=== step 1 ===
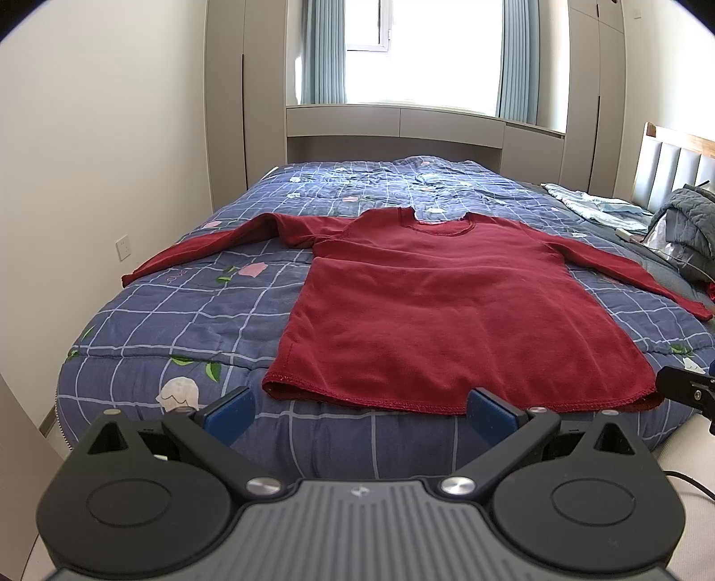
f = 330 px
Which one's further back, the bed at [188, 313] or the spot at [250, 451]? the bed at [188, 313]
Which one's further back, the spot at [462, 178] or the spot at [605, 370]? My answer is the spot at [462, 178].
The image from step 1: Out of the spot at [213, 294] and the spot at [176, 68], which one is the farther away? The spot at [176, 68] is the more distant one.
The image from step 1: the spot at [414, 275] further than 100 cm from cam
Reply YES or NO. NO
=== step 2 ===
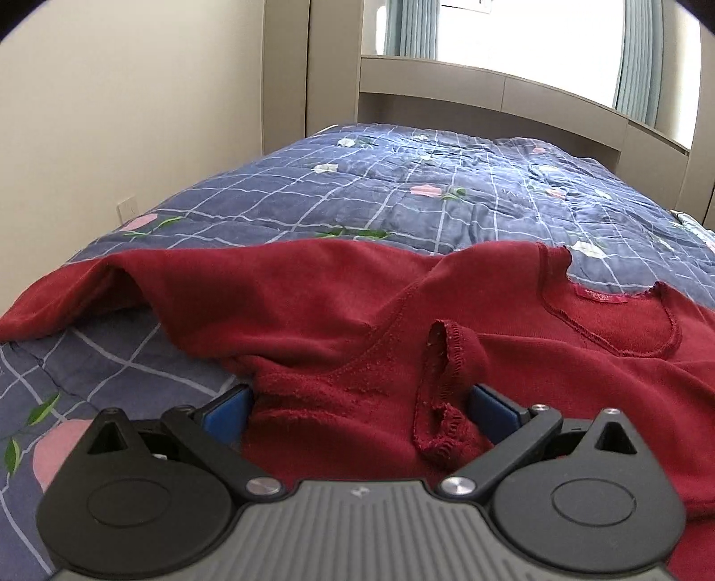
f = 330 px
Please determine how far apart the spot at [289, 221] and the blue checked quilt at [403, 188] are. Best guess: 18.2 cm.
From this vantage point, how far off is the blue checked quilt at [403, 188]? Around 41.8 cm.
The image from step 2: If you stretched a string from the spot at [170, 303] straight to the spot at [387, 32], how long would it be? I'd say 212.0 cm.
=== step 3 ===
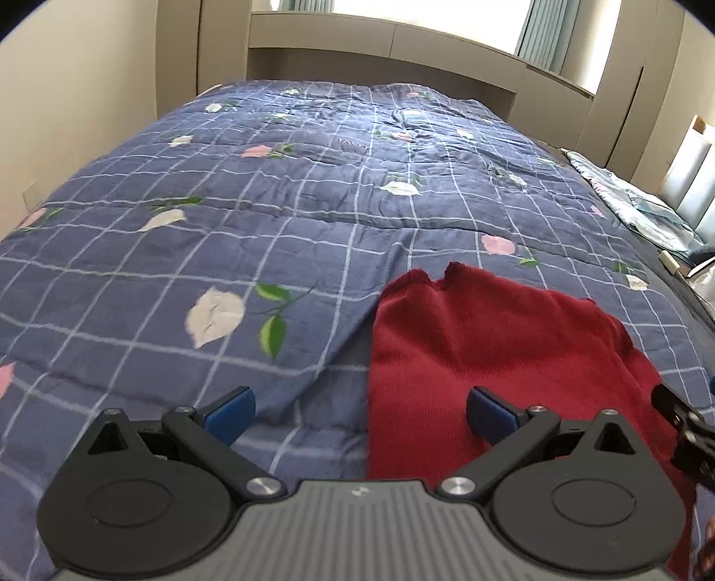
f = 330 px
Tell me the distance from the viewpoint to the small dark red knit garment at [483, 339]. Around 20.4 cm.
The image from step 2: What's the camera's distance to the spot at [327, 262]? Around 21.1 cm.
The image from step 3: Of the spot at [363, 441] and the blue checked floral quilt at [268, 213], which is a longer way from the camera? The blue checked floral quilt at [268, 213], it's more distant.
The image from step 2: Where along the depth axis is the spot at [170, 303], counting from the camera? Approximately 14.5 cm.
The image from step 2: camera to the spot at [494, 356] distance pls Roughly 15.9 cm from the viewpoint.
